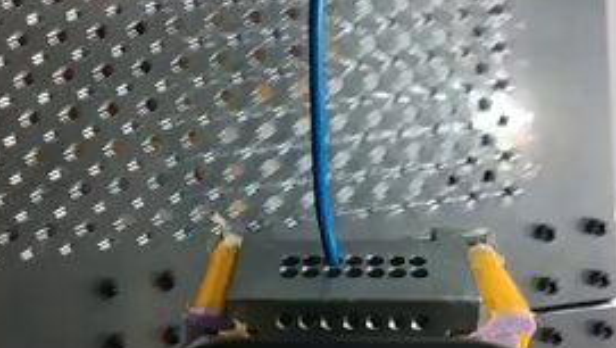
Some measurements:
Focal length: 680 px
The depth of point (567, 280) is 382 millimetres.
The vector from point (228, 94) to point (596, 274) has a length of 229 millimetres.
Point (228, 94) is at a depth of 368 millimetres.
The camera is separated from point (130, 285) by 377 millimetres.
Along the camera's viewing axis, point (469, 92) is 369 millimetres out.
Point (523, 85) and point (130, 285) are 240 millimetres apart.
Going straight from point (469, 92) to point (385, 224) covers 86 millimetres.
